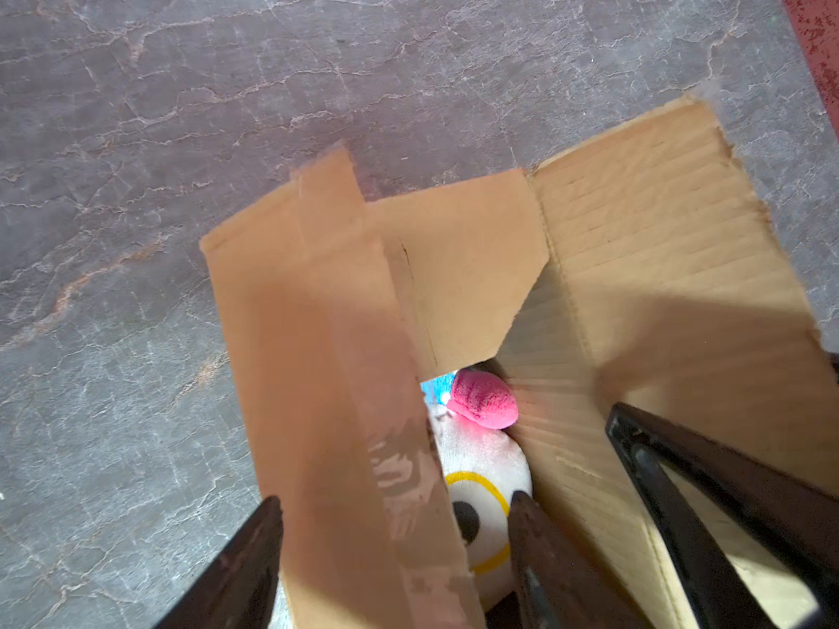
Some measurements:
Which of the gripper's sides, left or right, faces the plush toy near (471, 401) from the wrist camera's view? right
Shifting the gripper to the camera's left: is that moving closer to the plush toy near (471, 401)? no
